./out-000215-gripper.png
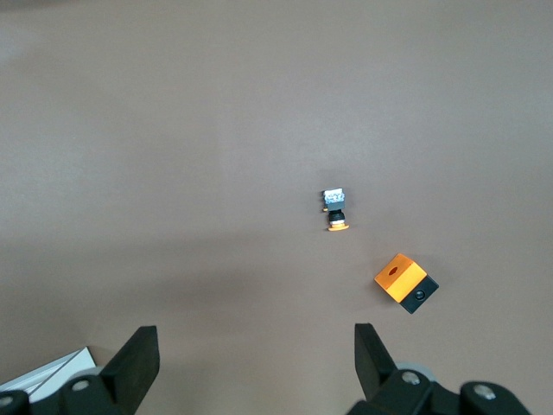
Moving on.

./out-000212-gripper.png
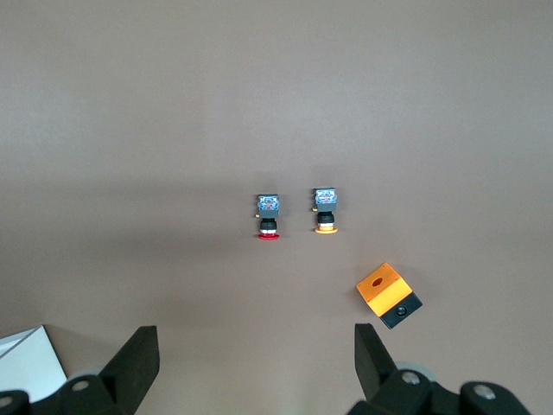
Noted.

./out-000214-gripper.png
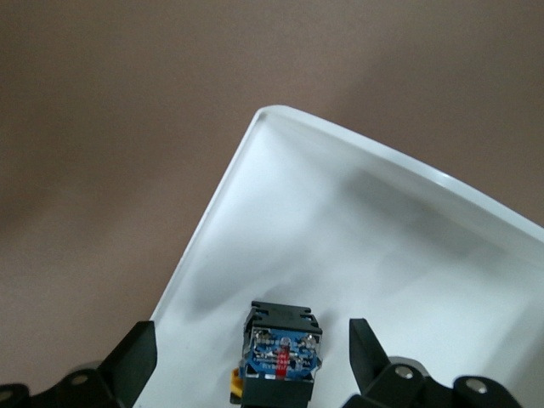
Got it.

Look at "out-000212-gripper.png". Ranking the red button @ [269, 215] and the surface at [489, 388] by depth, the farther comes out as the red button @ [269, 215].
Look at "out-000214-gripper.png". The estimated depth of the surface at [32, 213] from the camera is 0.297 m.
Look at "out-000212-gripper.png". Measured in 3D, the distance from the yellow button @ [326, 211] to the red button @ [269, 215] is 0.098 m.
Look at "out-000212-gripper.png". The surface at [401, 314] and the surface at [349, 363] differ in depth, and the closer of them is the surface at [401, 314].
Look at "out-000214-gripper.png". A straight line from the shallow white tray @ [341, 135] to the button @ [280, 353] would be 0.103 m long.
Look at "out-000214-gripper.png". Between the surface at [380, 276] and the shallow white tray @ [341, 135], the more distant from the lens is the surface at [380, 276].
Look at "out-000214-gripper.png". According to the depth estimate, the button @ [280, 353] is 0.155 m from the camera.
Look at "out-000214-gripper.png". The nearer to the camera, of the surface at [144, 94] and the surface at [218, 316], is the surface at [218, 316].
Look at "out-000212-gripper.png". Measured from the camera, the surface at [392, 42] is 0.544 m away.
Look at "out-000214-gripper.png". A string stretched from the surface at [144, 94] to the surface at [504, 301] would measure 0.305 m.
